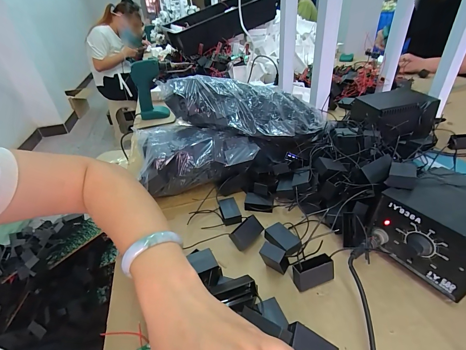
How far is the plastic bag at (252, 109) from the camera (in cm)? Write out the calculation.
Edges: (161, 92), (325, 123)
True size ≈ 32.8 cm
Apparent size = √((325 - 161)² + (123 - 92)²) = 167 px
Focal length ≈ 250 px
Distance from the camera = focal length · true size / apparent size = 250 · 32.8 / 167 = 49.1 cm
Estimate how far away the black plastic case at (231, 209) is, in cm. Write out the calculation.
Edges: (226, 198), (234, 224)
True size ≈ 4.5 cm
Apparent size = √((234 - 226)² + (224 - 198)²) = 27 px
Distance from the camera = focal length · true size / apparent size = 250 · 4.5 / 27 = 41.7 cm
